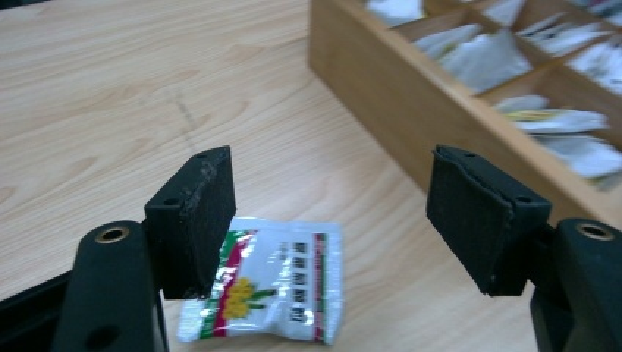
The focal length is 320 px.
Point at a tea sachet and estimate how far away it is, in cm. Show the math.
Location: (272, 282)
Edge pixels: (259, 333), (261, 219)
Apparent span = √((261 - 259)² + (333 - 219)²) = 114 px
Real span ≈ 6.4 cm
Depth = focal length × real span / apparent span = 320 × 6.4 / 114 = 18.0 cm
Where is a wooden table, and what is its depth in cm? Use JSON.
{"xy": [109, 88], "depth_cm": 26.3}
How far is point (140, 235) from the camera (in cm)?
6.8
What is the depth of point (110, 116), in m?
0.245
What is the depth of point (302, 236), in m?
0.185
